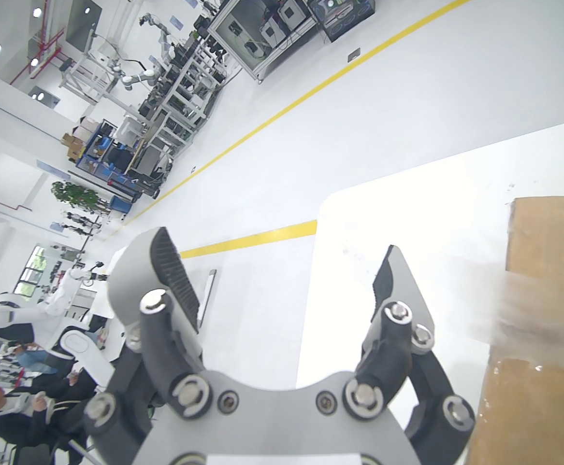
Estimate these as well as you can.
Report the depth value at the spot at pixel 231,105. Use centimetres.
358.1
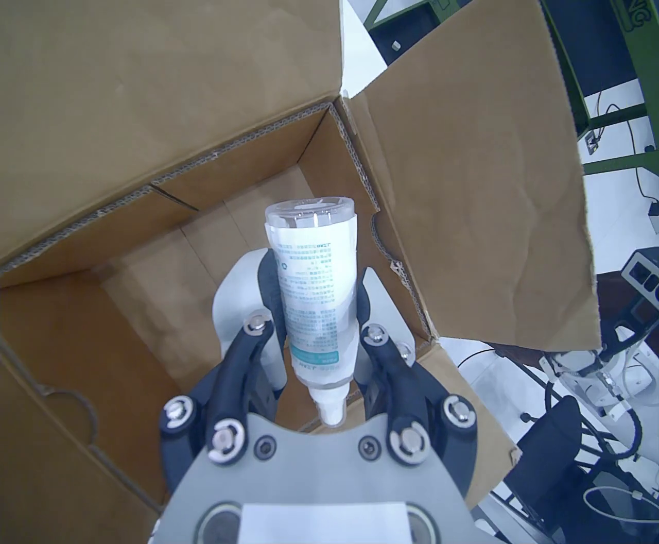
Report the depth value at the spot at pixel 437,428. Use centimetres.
6.9
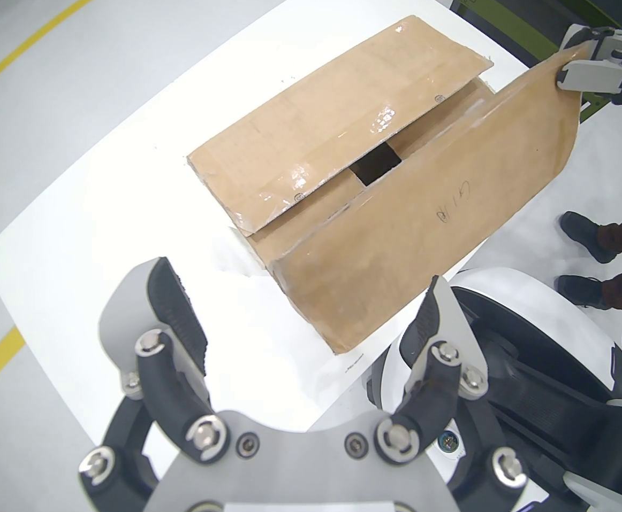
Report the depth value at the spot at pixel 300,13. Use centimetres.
50.0
